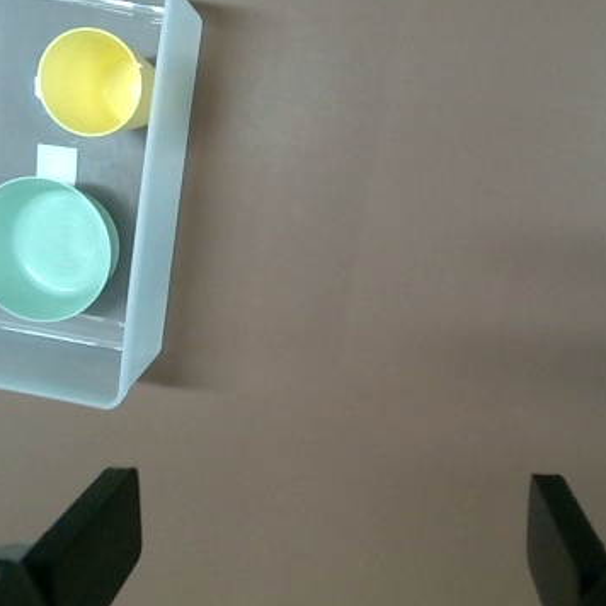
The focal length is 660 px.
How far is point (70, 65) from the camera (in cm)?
50.7
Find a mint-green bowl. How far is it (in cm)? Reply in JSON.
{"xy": [41, 237], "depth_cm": 57.9}
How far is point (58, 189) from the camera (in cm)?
57.0
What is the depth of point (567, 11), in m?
0.54
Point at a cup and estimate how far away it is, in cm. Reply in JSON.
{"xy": [94, 87], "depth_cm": 54.2}
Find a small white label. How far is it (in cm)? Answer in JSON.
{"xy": [57, 160], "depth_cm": 57.2}
